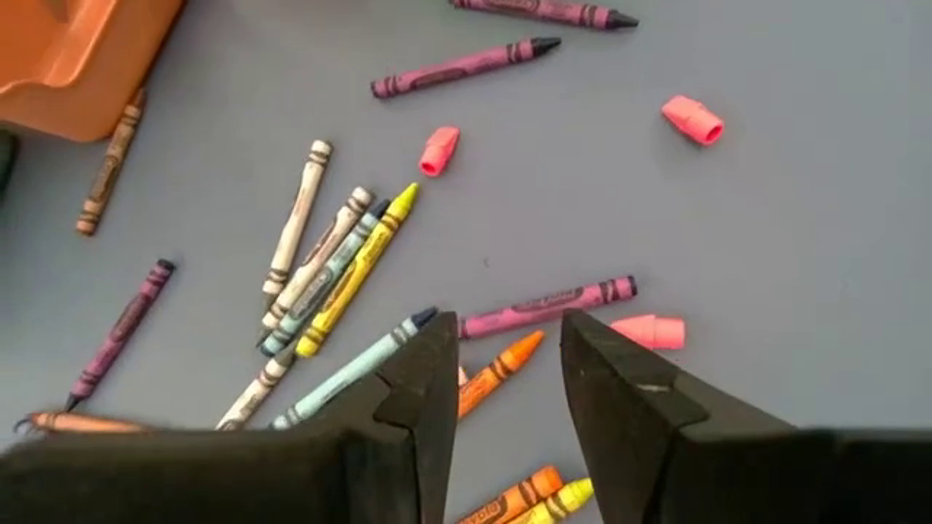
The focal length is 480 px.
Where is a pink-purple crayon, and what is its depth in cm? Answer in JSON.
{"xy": [500, 57], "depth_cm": 21.5}
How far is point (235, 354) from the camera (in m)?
0.226
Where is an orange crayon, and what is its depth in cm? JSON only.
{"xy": [510, 361], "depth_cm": 18.2}
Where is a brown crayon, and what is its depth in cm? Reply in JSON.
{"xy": [98, 197], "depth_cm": 26.9}
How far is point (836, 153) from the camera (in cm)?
17.3
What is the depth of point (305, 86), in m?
0.252
